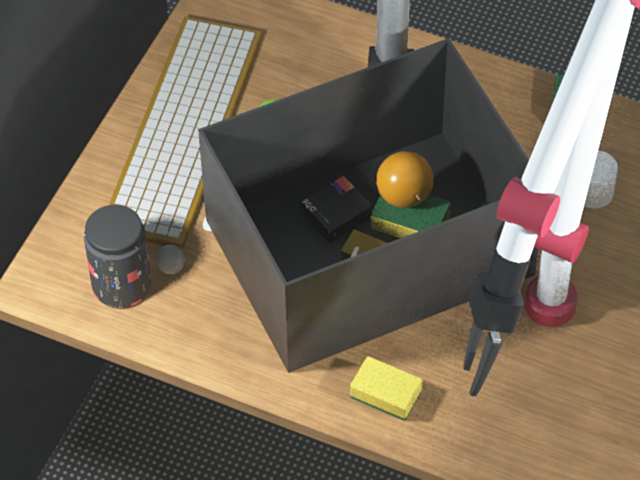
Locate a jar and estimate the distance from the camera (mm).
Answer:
(117, 256), 3124 mm

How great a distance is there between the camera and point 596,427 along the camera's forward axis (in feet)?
10.185

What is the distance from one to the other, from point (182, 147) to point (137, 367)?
15.04 inches

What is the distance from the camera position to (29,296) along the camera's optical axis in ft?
10.641

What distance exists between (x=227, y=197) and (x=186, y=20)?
20.23 inches

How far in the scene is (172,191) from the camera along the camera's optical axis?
10.933 feet

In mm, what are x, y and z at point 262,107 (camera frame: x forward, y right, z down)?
(3164, -82, -190)

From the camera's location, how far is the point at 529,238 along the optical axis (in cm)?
278.5

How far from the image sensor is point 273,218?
3318mm

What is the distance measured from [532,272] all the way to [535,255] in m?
0.042

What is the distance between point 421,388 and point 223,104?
595 mm

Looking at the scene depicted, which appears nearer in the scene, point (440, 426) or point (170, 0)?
point (440, 426)

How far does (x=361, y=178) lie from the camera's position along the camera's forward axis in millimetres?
3360

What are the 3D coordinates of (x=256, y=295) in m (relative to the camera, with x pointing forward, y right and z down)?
(3.174, -0.091, 0.080)

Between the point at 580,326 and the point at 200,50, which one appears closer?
the point at 580,326

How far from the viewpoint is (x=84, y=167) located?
3382 mm

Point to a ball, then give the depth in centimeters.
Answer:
(170, 259), 323.2 centimeters

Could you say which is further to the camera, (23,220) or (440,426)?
(23,220)

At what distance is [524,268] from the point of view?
9.227 ft
